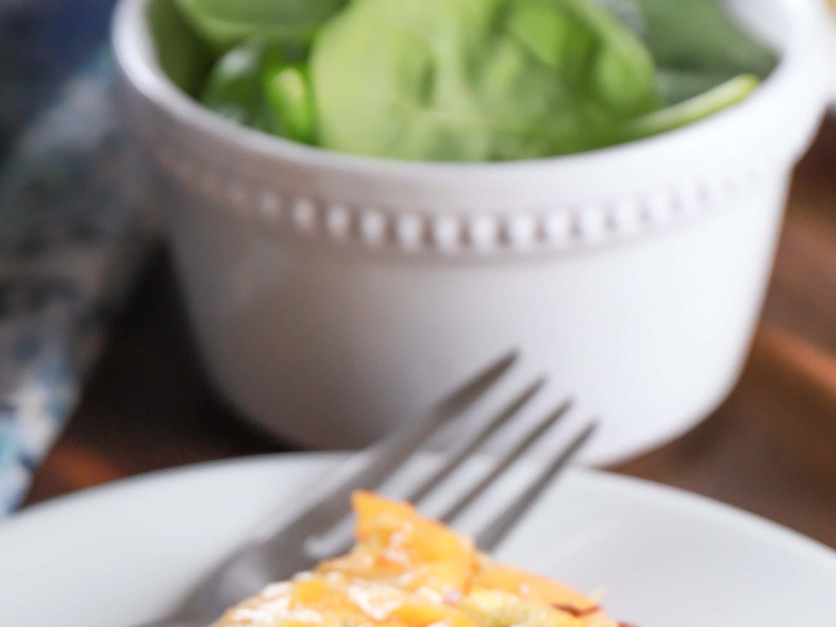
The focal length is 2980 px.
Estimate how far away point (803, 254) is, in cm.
46.9
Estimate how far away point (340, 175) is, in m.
0.390
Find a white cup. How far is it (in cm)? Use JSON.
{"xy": [493, 235], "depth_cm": 39.3}
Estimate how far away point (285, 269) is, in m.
0.406
